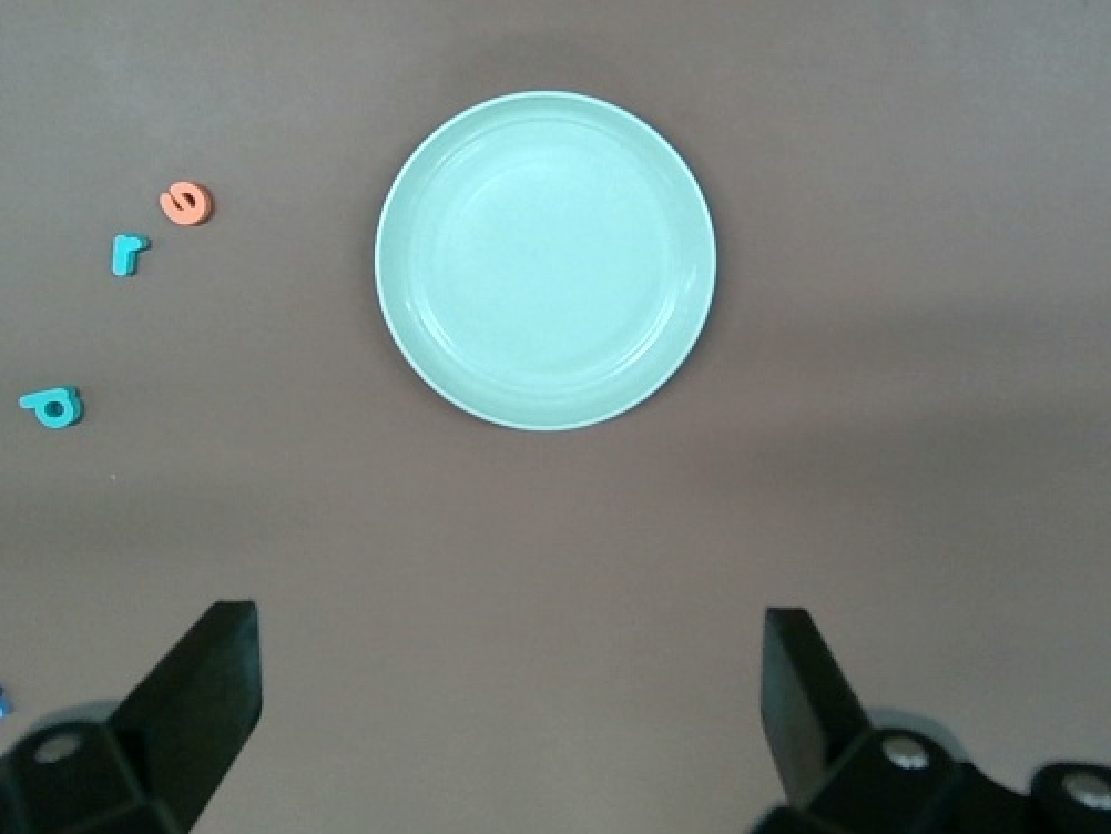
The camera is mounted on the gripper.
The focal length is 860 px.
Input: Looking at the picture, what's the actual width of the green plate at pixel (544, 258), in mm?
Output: 201
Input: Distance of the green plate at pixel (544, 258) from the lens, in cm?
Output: 52.2
